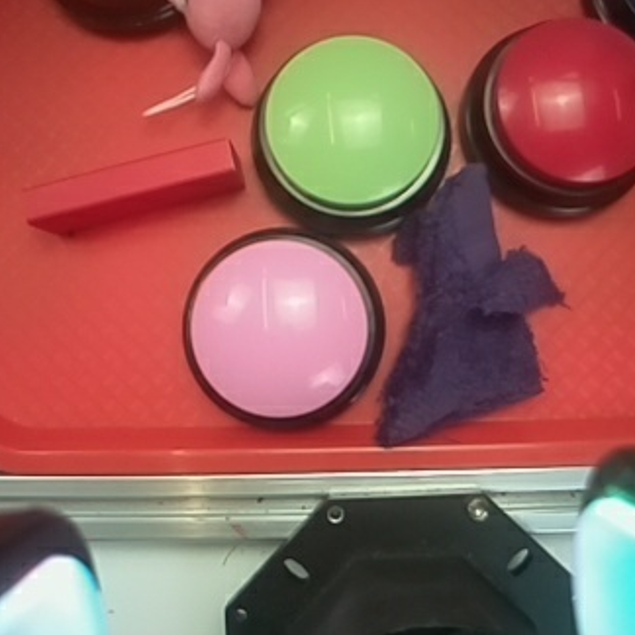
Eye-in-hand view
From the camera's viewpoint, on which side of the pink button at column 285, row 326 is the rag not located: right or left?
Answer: left
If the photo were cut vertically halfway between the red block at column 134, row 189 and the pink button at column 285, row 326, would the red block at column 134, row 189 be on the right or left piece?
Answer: left
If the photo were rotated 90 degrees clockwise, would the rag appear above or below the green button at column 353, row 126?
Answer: below
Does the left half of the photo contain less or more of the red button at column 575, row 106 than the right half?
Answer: less
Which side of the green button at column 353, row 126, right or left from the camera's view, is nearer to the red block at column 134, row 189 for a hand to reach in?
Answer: left
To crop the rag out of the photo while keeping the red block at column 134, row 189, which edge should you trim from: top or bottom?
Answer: bottom
